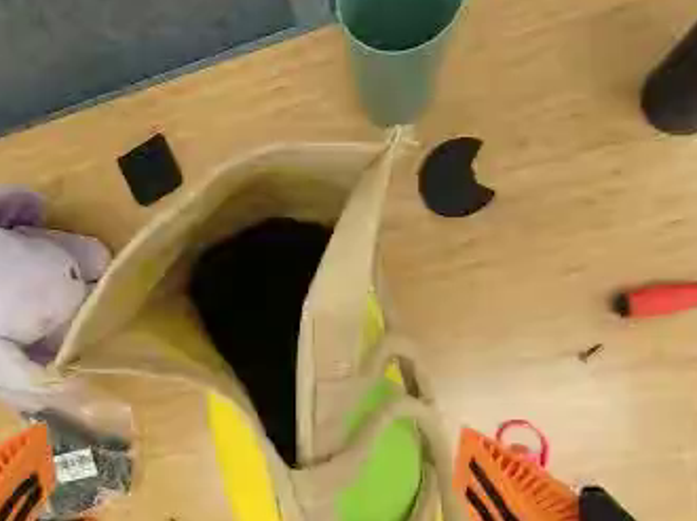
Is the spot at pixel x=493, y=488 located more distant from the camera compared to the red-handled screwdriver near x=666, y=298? No.
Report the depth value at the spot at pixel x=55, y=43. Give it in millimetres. About 518 mm.
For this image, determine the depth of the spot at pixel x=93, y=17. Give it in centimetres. 50.4 cm from the camera.
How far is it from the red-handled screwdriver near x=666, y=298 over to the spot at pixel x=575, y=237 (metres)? About 0.091 m.
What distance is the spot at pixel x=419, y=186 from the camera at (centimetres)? The camera is 54.7 cm from the spot at pixel x=419, y=186.
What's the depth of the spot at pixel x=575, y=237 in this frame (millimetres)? Roughly 533 mm.
